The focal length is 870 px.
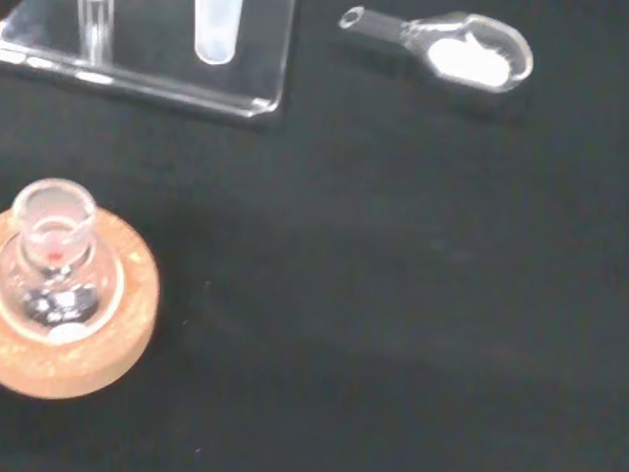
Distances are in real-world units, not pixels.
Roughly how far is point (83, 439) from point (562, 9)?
1.204 ft

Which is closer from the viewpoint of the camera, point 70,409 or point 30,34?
point 70,409

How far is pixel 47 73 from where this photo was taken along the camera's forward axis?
425 millimetres

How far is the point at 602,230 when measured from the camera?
0.460 meters

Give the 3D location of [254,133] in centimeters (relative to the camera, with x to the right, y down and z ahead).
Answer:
(-3.0, -5.1, 43.7)

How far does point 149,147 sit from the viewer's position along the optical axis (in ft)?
1.379

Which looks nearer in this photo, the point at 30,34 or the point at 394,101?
the point at 30,34

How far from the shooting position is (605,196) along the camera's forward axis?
471 mm

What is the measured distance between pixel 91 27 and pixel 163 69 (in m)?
0.040

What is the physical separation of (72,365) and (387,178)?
18.5 centimetres

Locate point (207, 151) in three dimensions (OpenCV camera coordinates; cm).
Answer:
(-5.2, -4.1, 42.7)

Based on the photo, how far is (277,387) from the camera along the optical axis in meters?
0.382

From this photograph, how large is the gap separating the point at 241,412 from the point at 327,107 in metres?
0.169

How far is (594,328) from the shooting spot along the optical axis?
0.433 m

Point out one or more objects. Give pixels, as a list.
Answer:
- clear rack (176, 63)
- small glass scoop (447, 46)

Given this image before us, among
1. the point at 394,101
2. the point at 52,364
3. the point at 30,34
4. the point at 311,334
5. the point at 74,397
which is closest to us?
the point at 52,364

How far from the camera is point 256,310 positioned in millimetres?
396

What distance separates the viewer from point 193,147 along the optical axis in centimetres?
42.6
